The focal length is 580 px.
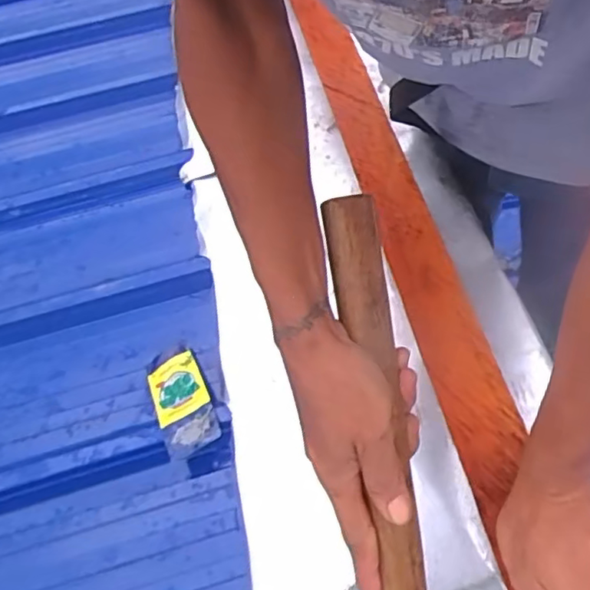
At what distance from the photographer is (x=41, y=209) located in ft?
3.69

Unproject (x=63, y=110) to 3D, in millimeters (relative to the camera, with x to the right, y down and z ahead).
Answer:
(-477, -402, 1275)

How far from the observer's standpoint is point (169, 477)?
84.4cm

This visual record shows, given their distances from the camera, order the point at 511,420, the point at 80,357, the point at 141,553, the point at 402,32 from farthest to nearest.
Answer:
the point at 80,357 > the point at 141,553 > the point at 511,420 > the point at 402,32

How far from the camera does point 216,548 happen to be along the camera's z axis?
2.620 feet

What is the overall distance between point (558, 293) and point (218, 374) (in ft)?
1.60

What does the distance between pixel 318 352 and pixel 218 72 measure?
182 millimetres

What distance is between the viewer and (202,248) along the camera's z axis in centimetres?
99.1

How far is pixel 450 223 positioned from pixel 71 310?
658 millimetres

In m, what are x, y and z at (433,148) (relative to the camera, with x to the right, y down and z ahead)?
(0.158, -0.167, 0.622)

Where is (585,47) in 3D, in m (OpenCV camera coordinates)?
(0.147, -0.125, 0.260)

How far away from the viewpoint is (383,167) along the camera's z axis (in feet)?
1.87

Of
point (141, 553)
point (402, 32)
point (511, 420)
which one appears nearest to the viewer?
point (402, 32)

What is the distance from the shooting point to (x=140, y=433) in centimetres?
85.5

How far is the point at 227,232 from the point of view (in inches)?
38.91

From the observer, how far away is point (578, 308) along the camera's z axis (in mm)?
317

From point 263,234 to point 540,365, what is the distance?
290 millimetres

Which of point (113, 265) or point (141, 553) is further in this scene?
point (113, 265)

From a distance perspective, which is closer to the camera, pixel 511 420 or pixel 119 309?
pixel 511 420

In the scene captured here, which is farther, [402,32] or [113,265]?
[113,265]

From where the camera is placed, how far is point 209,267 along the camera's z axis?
993 mm

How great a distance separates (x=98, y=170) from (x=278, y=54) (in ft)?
2.82

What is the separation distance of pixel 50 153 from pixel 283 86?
951mm
